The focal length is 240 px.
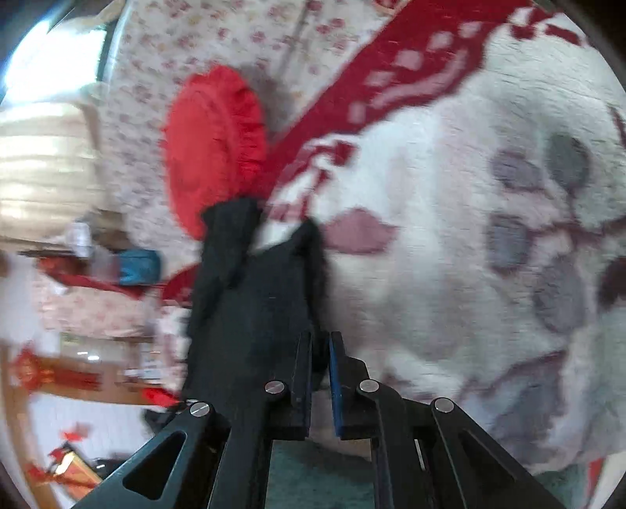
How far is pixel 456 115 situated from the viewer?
0.272 feet

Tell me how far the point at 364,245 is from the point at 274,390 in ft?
0.32

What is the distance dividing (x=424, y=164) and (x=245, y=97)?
0.36 metres

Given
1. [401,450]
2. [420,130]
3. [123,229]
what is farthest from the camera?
[123,229]

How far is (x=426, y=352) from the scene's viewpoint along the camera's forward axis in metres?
0.11

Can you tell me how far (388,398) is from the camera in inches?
2.70

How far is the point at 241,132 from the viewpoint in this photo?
329mm

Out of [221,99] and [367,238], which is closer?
[367,238]

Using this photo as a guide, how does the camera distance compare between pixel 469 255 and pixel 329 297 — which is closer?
pixel 469 255

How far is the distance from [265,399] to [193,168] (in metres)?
0.44

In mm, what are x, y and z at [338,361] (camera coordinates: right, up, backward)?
(10, -35, -96)

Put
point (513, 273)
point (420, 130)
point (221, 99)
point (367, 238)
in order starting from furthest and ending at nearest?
point (221, 99), point (367, 238), point (420, 130), point (513, 273)

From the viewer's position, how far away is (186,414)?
0.06 meters

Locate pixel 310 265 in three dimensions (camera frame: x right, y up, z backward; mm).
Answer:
(-3, 9, -175)

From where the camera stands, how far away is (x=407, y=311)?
0.12m

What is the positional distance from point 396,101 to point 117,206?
107.8cm

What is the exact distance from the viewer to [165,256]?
992mm

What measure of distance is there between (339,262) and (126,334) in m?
1.96

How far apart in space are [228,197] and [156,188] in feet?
1.73

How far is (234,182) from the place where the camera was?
0.37m

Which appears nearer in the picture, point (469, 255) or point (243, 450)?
point (243, 450)

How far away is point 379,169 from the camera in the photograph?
0.13m

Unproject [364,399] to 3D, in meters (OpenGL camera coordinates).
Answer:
(0.017, -0.040, -0.072)
